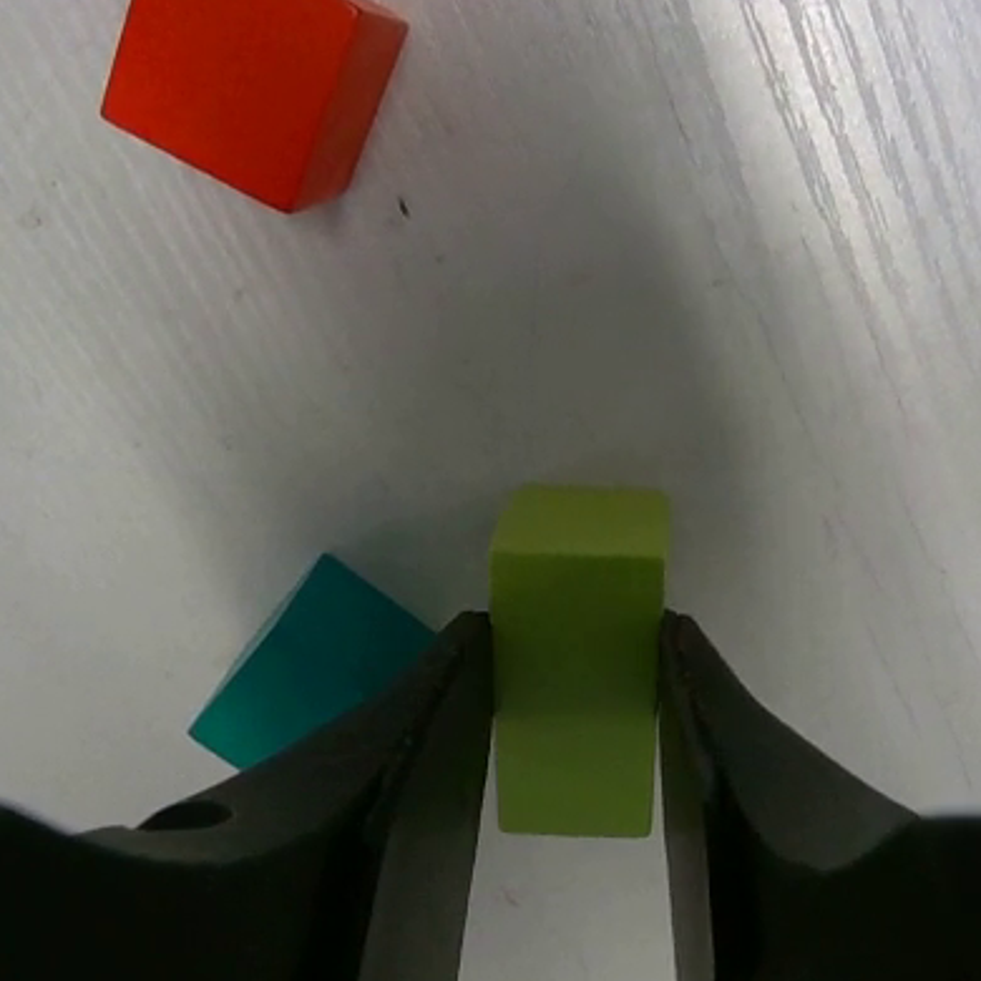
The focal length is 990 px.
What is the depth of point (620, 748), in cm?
15.0
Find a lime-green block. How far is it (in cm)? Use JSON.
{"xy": [577, 554], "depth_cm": 13.8}
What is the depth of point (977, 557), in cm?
16.1
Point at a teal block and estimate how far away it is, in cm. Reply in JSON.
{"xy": [343, 637], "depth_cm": 15.3}
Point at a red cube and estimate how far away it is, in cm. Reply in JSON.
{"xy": [252, 69], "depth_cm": 11.1}
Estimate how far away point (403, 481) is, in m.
0.158
